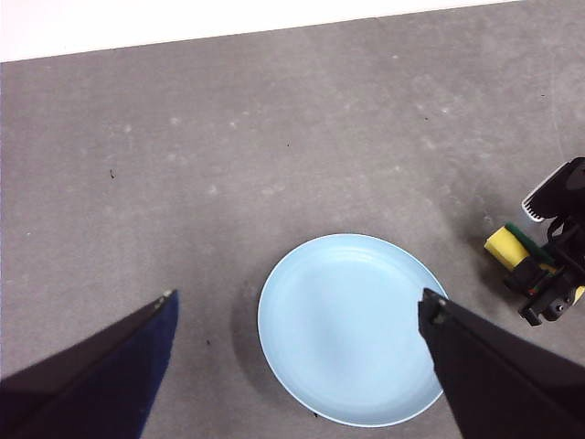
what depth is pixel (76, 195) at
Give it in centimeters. 51.8 cm
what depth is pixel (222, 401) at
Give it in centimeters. 38.7 cm
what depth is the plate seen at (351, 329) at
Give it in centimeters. 43.5 cm
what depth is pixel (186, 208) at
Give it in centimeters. 51.8 cm
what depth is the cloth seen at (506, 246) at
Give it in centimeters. 46.6 cm
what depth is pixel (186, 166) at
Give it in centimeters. 56.1 cm
